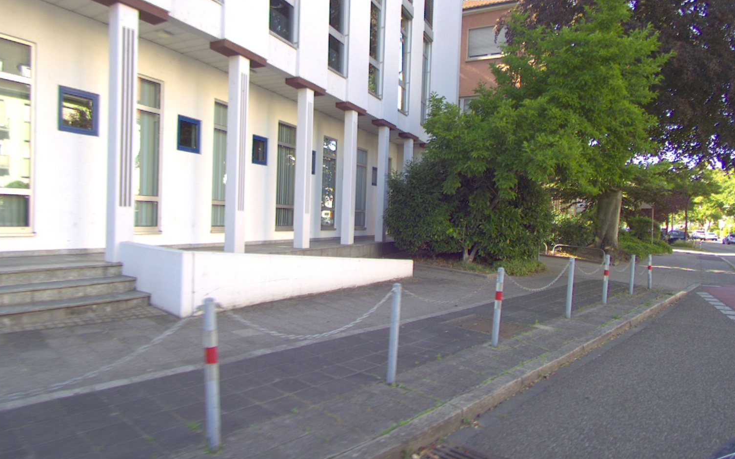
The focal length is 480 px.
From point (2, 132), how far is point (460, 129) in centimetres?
893

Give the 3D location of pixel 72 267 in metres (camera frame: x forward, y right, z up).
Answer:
(5.87, -3.77, -0.47)

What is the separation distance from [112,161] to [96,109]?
64.6 inches

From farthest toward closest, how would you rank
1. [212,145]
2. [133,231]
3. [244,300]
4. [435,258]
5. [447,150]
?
1. [435,258]
2. [447,150]
3. [212,145]
4. [133,231]
5. [244,300]

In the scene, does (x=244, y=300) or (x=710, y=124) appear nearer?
(x=244, y=300)

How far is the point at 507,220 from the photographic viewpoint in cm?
1338

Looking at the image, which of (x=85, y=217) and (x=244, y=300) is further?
(x=85, y=217)

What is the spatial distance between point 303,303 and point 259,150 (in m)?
5.85

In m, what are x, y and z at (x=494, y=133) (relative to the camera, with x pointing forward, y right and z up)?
(11.17, 2.83, 2.07)

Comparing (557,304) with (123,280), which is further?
(557,304)

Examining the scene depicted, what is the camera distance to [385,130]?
15.1m

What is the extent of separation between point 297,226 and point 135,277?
4886 millimetres

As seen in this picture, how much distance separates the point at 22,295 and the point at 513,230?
1142 centimetres

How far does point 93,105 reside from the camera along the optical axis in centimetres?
742

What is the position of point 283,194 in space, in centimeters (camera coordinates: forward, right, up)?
(1269, -224, 91)

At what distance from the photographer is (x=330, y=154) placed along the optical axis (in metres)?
14.8

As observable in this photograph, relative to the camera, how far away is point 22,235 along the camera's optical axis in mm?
6594

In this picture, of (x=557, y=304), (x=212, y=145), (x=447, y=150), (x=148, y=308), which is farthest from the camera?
(x=447, y=150)

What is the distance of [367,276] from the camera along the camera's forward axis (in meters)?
9.53

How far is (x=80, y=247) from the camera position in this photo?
289 inches

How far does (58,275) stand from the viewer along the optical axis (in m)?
5.73

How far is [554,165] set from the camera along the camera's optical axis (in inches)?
458

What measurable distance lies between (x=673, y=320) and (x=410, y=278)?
4.79 meters
